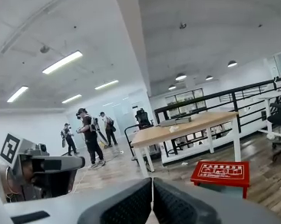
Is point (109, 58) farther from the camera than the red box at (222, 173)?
yes

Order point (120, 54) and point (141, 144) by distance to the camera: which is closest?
Point (141, 144) is closer to the camera.

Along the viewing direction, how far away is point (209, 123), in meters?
1.05 meters, roughly.

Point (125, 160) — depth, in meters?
Close to 2.78 meters.

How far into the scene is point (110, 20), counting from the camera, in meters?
Close to 2.75 meters.

